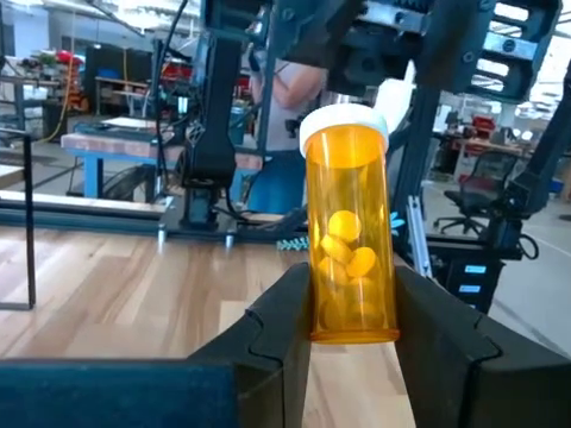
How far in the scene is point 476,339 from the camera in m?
0.062

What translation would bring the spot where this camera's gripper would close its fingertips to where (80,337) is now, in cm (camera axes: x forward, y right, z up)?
(27.8, -21.6, -9.8)

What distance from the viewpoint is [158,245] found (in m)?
0.627

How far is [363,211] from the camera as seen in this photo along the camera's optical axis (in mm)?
99

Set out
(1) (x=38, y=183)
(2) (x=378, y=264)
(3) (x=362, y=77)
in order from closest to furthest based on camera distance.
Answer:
(2) (x=378, y=264), (3) (x=362, y=77), (1) (x=38, y=183)

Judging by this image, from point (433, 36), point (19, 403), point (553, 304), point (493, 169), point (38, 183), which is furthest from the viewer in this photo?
point (493, 169)

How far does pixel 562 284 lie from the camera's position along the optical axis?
282.9 cm

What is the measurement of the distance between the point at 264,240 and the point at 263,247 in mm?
20

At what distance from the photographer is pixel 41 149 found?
4719mm

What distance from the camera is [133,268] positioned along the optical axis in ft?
1.779

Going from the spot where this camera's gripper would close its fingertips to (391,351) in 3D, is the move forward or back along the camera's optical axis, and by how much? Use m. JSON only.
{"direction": "forward", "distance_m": 0.303}

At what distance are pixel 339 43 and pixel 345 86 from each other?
2.2 centimetres

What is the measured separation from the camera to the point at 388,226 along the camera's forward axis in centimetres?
10.2

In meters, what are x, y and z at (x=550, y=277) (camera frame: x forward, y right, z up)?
(2.940, 2.169, -0.523)

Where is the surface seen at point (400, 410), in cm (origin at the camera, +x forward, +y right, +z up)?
(32.8, 10.1, -17.3)

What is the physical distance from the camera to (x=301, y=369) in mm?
77

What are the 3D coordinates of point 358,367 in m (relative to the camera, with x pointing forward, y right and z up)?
(0.379, 0.074, -0.155)

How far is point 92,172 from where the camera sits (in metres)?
1.625

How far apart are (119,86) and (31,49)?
0.921 m

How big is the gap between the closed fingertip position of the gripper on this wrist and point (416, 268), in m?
0.575

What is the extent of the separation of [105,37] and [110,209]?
452.2 cm

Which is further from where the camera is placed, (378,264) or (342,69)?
(342,69)

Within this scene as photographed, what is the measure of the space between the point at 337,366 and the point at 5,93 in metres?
5.438

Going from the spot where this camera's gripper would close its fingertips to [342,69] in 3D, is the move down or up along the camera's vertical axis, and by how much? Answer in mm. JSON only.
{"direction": "up", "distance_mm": 99}

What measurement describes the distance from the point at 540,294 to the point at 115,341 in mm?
3041

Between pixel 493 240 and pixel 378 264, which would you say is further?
pixel 493 240

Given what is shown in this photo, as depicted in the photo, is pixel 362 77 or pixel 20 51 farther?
pixel 20 51
